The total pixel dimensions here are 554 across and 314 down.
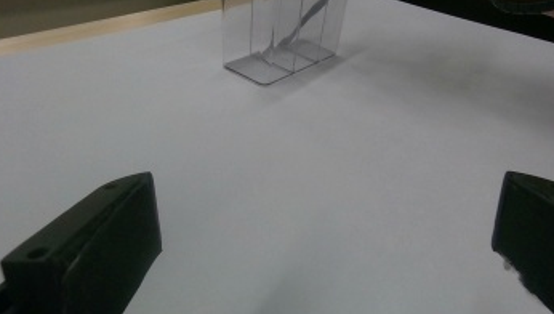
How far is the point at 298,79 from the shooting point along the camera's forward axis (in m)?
0.34

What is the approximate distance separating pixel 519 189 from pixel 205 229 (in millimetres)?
153

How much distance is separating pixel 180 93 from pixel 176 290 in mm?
187

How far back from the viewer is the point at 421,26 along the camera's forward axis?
516 mm

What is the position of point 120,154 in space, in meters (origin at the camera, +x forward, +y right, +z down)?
(0.236, -0.104, -0.002)

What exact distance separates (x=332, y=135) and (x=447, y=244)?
11.7cm

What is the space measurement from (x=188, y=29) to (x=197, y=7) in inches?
6.05

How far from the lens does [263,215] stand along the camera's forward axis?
20.5 centimetres

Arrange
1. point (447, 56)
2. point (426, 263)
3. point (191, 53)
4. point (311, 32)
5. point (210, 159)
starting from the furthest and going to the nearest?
1. point (447, 56)
2. point (191, 53)
3. point (311, 32)
4. point (210, 159)
5. point (426, 263)

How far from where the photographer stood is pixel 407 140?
0.917ft

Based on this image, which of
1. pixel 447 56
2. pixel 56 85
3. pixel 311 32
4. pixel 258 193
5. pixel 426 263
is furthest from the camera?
pixel 447 56

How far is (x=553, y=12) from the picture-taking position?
11.54 inches

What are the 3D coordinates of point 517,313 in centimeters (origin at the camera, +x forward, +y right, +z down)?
(16.9, 12.2, 7.9)

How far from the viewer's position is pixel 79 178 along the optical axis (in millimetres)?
216

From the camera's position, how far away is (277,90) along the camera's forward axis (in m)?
0.32

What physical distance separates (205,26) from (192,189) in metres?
0.28

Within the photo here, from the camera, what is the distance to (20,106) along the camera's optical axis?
26.8 centimetres

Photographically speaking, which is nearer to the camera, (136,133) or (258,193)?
(258,193)

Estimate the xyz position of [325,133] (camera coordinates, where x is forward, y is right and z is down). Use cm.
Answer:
(27.7, 3.9, -1.8)

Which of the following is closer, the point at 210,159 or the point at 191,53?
the point at 210,159

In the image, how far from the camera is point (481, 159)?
10.61 inches

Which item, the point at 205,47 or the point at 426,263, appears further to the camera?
the point at 205,47

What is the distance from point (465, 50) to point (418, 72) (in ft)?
0.42
